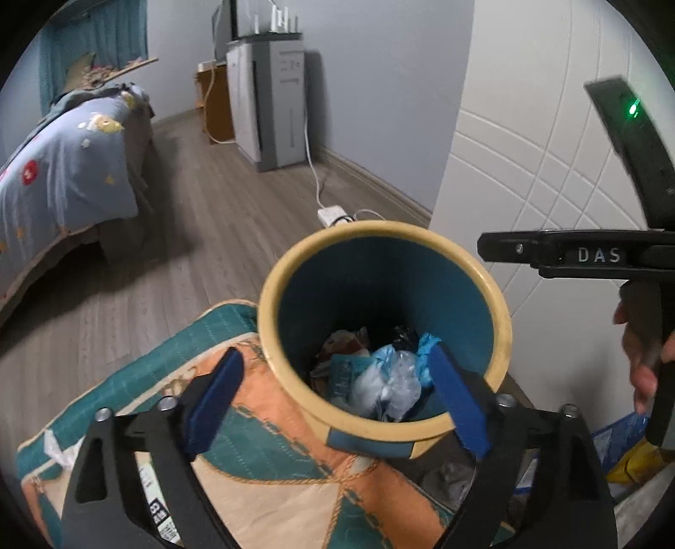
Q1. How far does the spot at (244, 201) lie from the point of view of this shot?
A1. About 0.829 metres from the camera.

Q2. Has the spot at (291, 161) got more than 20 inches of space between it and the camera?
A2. yes

